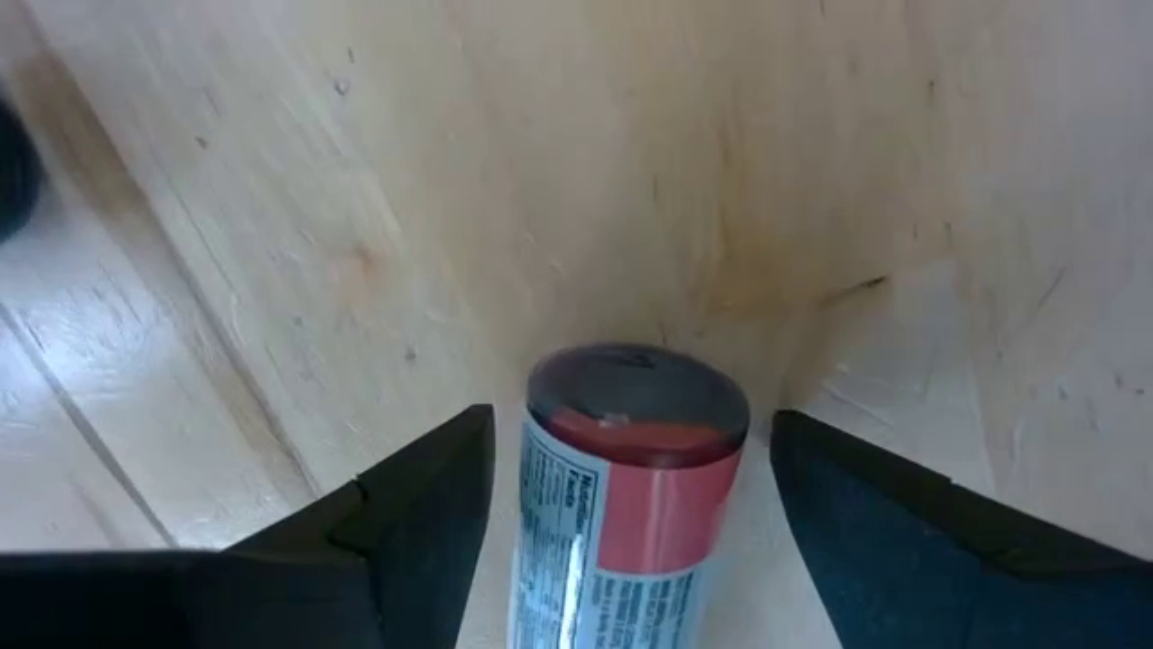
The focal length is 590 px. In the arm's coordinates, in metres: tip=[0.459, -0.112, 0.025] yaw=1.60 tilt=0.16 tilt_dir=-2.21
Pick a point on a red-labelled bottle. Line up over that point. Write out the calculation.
Red-labelled bottle: at (622, 496)
Going straight down, the gripper lands at: (635, 431)
Gap right in the picture ≈ -0.001 m
Gap up in the picture ≈ 0.003 m
Picture right, in the arm's axes = (cos(yaw), sin(yaw)) = (cos(1.60), sin(1.60)) = (-0.029, 1.000)
Picture up, in the arm's axes = (-sin(yaw), cos(yaw)) = (-1.000, -0.029)
Move = gap right · picture right + gap up · picture up = -0.001 · (-0.029, 1.000) + 0.003 · (-1.000, -0.029) = (-0.003, -0.001) m
Goal = tip + move = (0.459, -0.112) + (-0.003, -0.001) = (0.456, -0.113) m
Length of the move = √((-0.003)² + (-0.001)²) = 0.003 m
Already lined up (within 0.02 m)? 0.003 < 0.02, so yes
